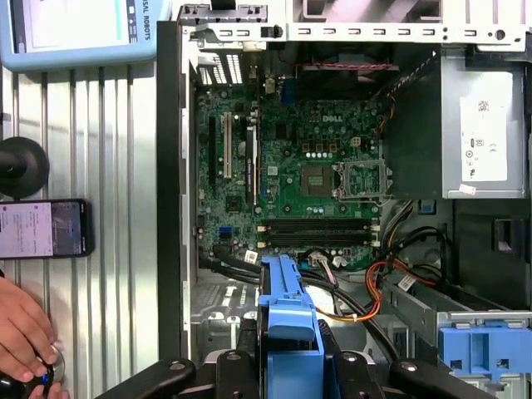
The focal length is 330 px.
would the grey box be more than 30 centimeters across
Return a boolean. False
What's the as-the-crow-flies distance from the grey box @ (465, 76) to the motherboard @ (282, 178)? roughly 23.2 centimeters
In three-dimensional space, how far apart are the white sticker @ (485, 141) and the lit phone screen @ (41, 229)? Approximately 53.4 centimeters.
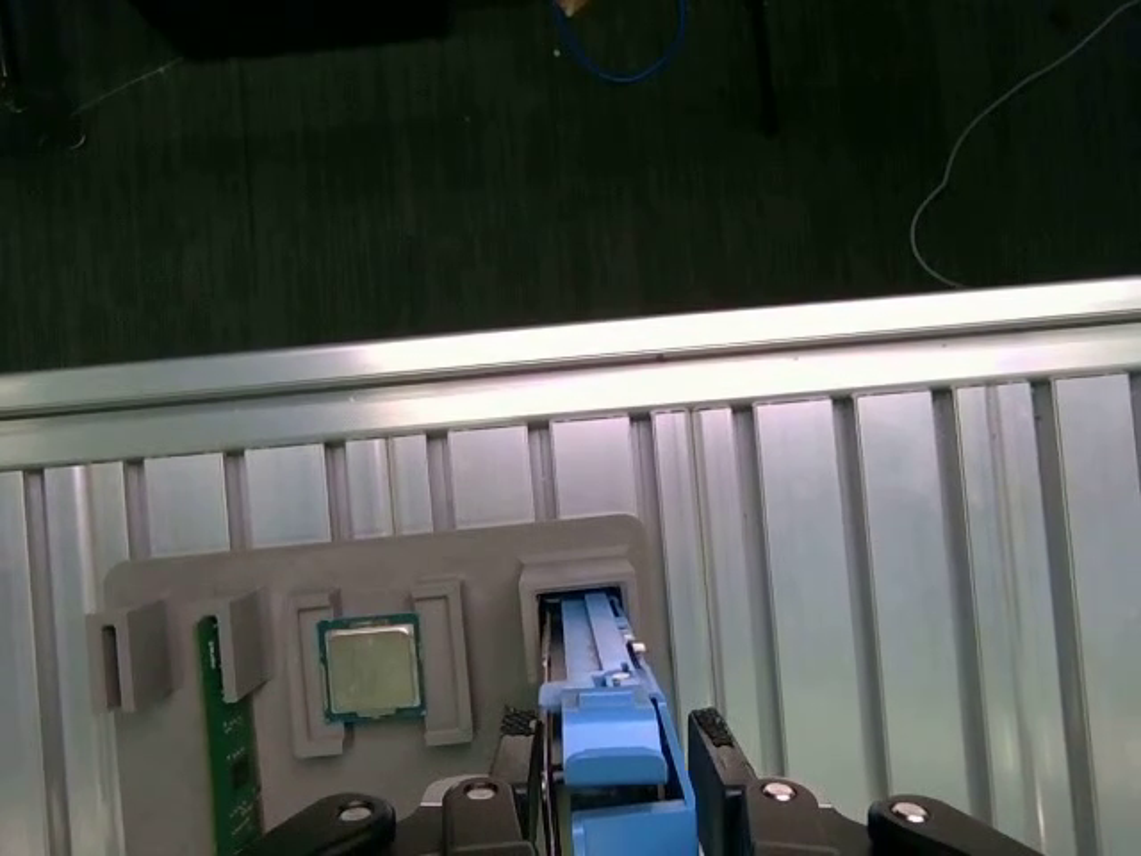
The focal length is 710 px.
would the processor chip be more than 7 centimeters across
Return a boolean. False
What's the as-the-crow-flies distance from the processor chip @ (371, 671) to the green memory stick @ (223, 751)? roughly 5.6 centimeters
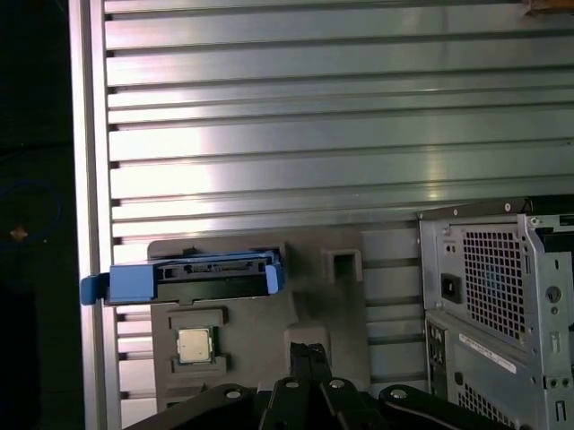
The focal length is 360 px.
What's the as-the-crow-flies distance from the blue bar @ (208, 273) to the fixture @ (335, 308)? roughly 18.8 centimeters
